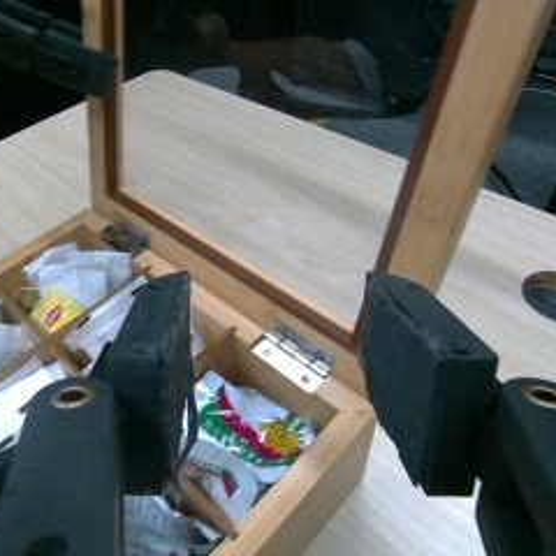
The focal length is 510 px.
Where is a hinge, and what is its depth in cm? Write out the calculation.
Pixel: (304, 364)
Opposite edges: (265, 334), (324, 378)
Size in pixels = √((324 − 265)² + (378 − 334)²) = 74 px
Physical size ≈ 3.7 cm
Depth = focal length × physical size / size in pixels = 510 × 3.7 / 74 = 25.5 cm
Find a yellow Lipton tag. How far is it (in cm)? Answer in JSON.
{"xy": [54, 311], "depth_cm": 29.3}
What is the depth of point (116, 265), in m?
0.30
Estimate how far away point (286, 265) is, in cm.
24.8
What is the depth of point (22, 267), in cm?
31.0
